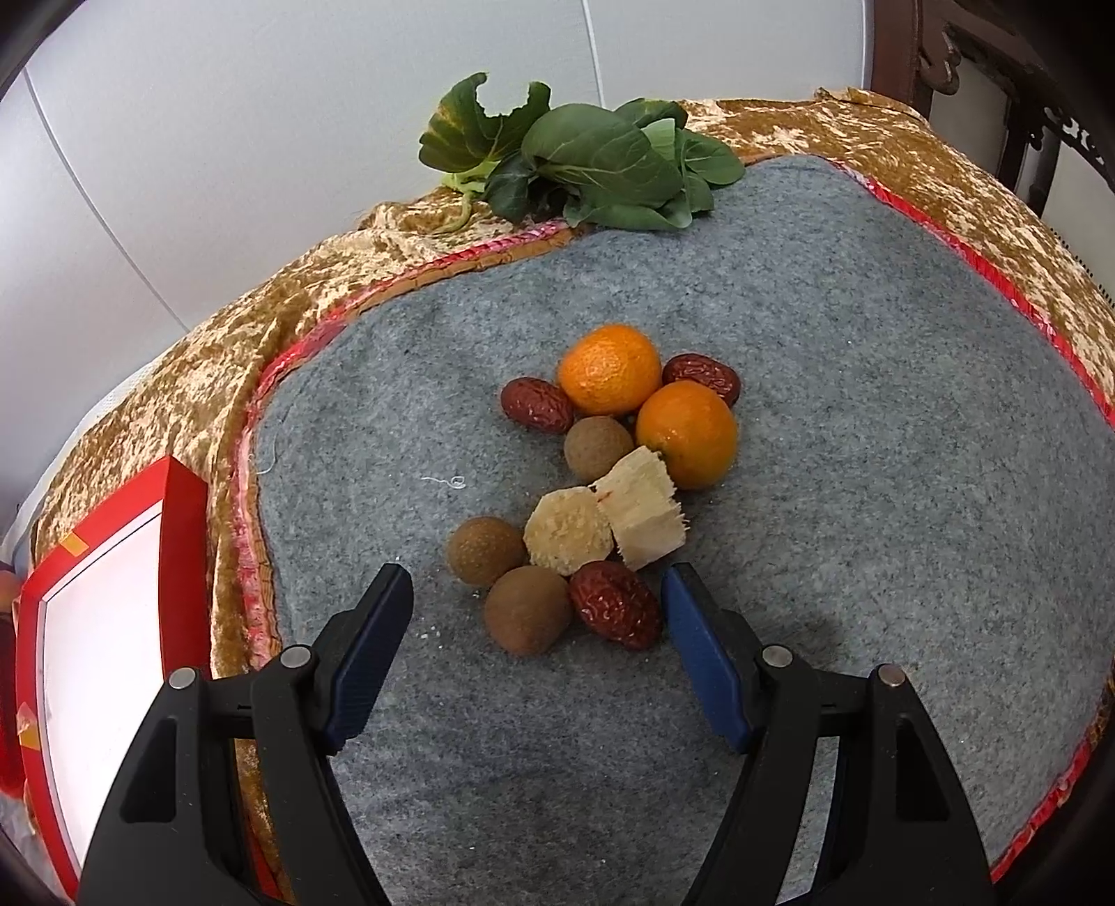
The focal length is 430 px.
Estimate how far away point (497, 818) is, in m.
0.086
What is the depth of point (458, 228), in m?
0.247
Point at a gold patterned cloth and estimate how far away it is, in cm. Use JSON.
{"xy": [187, 410], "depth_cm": 20.0}
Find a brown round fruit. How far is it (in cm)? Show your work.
Location: (528, 611)
Edges: (498, 579), (557, 637)
Size in pixels = √((557 − 498)² + (637 − 579)²) = 83 px
True size ≈ 2.2 cm
Depth = focal length × true size ÷ size in pixels = 430 × 2.2 ÷ 83 = 11.4 cm
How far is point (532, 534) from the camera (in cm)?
12.4
